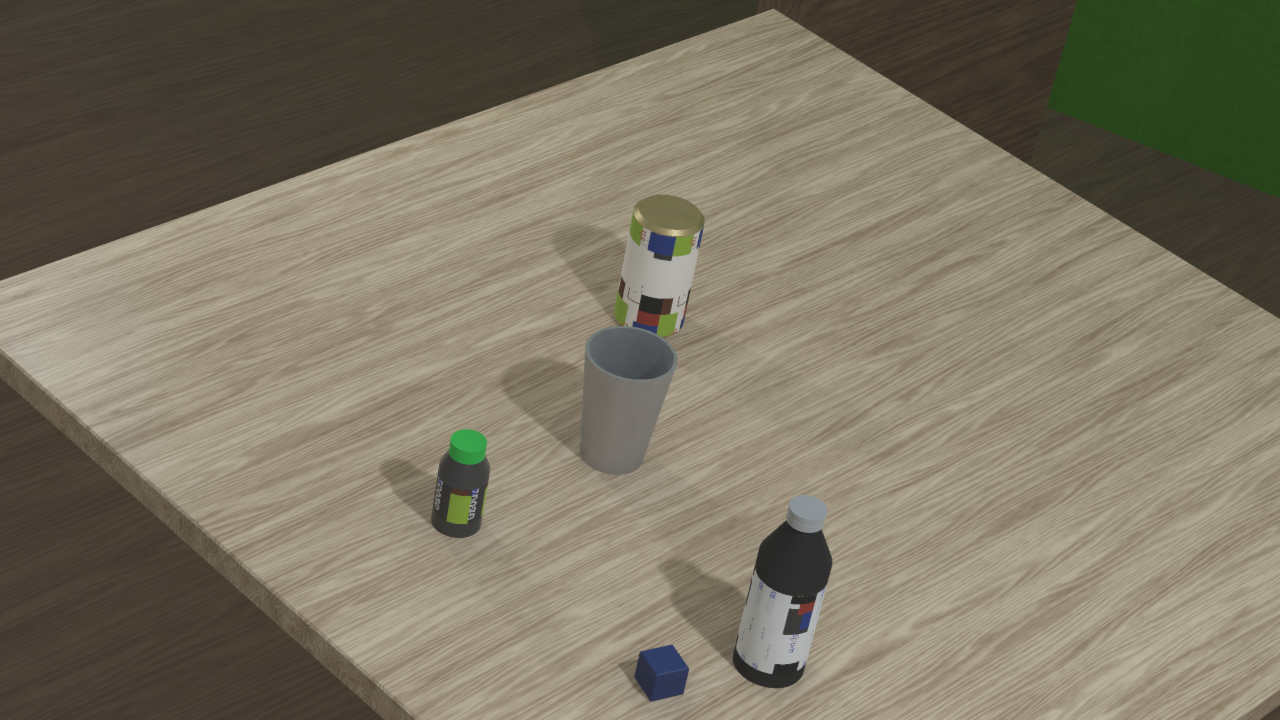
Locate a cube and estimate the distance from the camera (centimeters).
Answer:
[661, 672], 208.7 centimeters

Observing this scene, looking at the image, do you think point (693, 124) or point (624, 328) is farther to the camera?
point (693, 124)

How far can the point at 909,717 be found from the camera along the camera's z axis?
2.136m

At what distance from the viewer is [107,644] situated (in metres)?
3.338

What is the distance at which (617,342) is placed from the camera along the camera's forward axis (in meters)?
2.319

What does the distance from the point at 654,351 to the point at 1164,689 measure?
513mm

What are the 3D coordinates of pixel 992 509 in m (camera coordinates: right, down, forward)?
(0.311, 0.132, 2.373)

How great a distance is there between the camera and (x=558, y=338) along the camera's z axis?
247.6 centimetres

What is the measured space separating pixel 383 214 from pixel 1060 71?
245.1cm

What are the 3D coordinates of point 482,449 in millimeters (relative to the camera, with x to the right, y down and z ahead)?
(-128, 73, 2184)

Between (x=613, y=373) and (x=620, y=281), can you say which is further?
(x=620, y=281)

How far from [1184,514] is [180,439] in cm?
89.0

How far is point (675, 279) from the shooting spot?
2.460 meters

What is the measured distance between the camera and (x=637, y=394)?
226.3 cm

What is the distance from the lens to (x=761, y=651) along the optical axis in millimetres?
2118

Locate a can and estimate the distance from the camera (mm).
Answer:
[659, 264], 2446 mm

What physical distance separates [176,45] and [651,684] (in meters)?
2.674

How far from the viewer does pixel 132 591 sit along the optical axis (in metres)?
3.424

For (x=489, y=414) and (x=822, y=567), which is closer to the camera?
(x=822, y=567)
